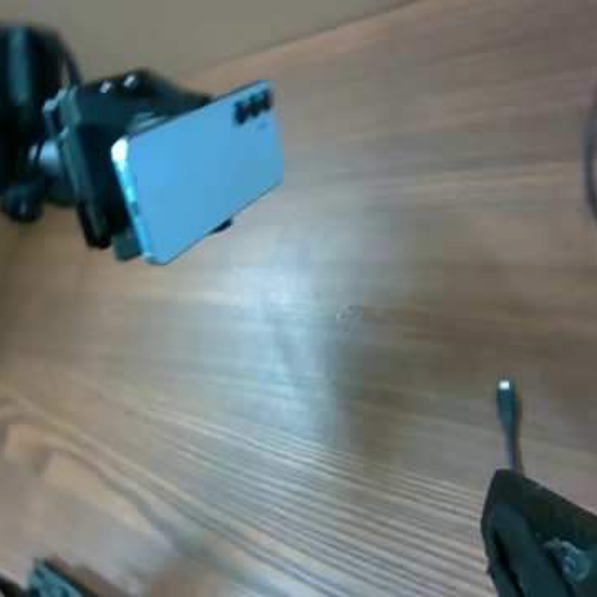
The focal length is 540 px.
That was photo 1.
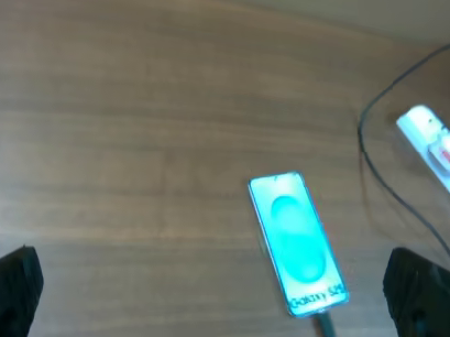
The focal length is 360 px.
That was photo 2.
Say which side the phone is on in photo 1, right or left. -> Left
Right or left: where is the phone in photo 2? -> Right
